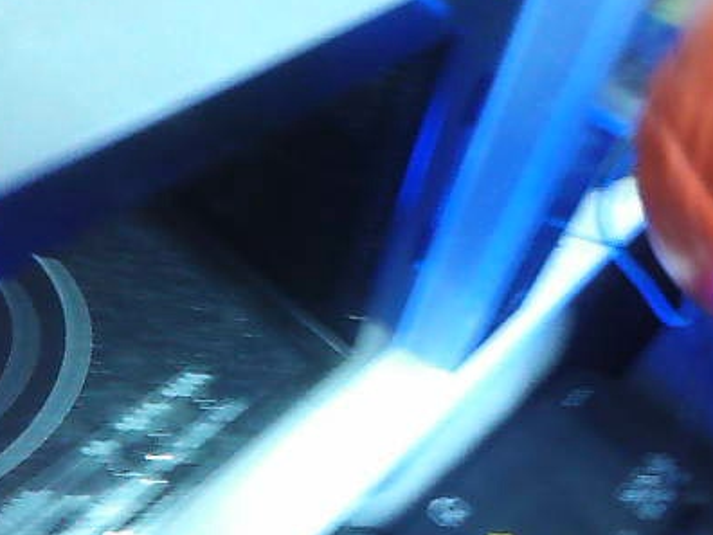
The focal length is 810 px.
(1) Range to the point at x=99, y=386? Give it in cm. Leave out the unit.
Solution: 35
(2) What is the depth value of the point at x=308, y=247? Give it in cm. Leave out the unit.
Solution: 36
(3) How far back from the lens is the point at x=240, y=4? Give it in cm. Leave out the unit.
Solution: 18
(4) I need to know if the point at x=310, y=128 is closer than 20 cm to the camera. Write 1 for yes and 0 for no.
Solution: 0
